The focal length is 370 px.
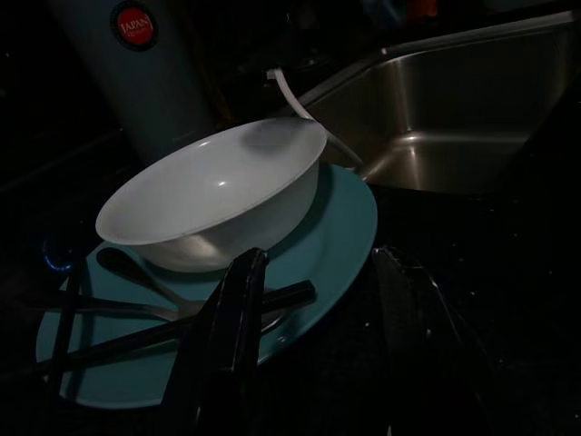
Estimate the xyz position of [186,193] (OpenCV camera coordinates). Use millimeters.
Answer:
(-87, -15, 288)

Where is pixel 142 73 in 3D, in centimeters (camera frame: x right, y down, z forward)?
(-17.1, -15.4, 40.5)

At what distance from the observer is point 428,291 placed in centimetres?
8.1

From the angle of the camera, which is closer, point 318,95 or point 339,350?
point 339,350

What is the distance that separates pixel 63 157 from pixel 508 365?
0.536 meters

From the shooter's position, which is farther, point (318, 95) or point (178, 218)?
point (318, 95)

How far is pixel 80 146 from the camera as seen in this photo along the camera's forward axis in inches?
19.47

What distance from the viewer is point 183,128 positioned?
1.459 feet

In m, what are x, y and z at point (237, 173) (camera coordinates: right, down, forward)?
(-0.048, -0.031, 0.298)

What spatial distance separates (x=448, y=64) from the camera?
2.186 ft

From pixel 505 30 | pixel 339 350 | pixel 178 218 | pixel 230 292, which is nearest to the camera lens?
pixel 230 292

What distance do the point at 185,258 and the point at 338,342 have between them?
89mm

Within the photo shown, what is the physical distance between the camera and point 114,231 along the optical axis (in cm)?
21.6

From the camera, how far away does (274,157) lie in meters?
0.282

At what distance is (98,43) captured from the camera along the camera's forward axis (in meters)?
0.382

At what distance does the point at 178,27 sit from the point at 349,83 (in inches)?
12.92

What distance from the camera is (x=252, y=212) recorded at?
7.04 inches

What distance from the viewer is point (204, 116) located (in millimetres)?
467

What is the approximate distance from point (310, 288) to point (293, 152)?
13.0 cm

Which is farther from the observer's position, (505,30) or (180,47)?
(505,30)

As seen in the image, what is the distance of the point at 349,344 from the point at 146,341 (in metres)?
0.095

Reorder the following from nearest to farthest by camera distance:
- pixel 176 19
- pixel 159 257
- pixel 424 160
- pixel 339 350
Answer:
1. pixel 339 350
2. pixel 159 257
3. pixel 176 19
4. pixel 424 160

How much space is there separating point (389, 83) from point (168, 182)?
0.557 meters
